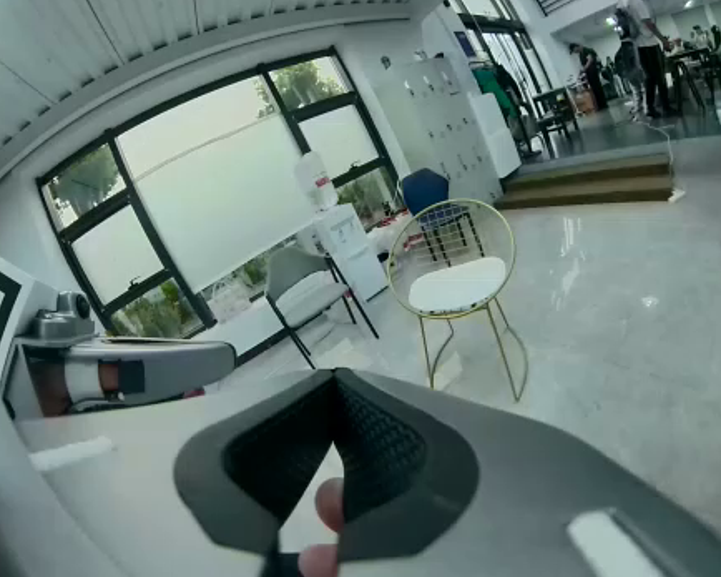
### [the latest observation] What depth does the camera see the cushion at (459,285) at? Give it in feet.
3.2 ft

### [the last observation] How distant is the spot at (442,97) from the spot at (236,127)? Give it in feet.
6.9 ft

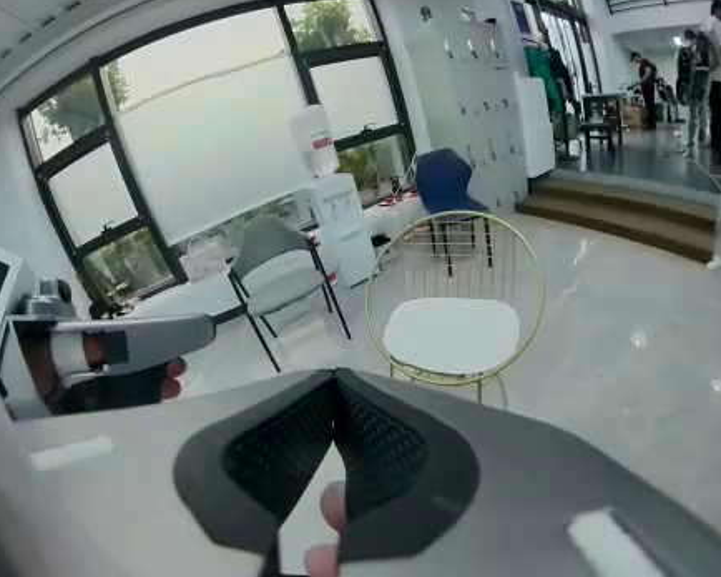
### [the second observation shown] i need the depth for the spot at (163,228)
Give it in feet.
5.7 ft

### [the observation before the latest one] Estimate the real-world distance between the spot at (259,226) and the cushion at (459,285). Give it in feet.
6.5 ft

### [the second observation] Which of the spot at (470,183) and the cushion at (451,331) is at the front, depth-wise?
The cushion at (451,331)

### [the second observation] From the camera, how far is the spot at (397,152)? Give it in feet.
7.9 ft

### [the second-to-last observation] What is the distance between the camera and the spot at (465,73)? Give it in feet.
7.2 ft

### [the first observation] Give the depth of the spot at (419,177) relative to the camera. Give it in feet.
6.8 ft

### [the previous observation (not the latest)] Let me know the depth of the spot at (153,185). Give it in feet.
5.7 ft

